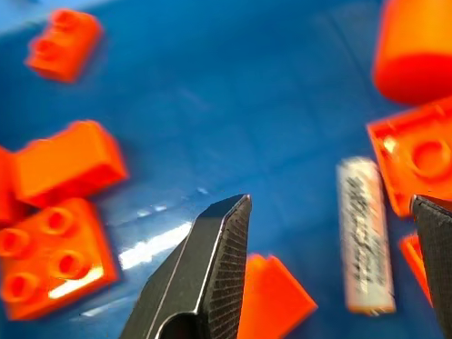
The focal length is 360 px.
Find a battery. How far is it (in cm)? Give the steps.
Pixel: (366, 234)
Edges: (357, 158), (371, 314)
Span in the image = sqrt((371 - 357)^2 + (314 - 158)^2) = 157 px
True span: about 5.3 cm
Depth = focal length * true span / span in the image = 360 * 5.3 / 157 = 12.2 cm
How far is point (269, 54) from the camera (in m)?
0.155
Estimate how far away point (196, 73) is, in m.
0.154
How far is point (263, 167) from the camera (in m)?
0.137
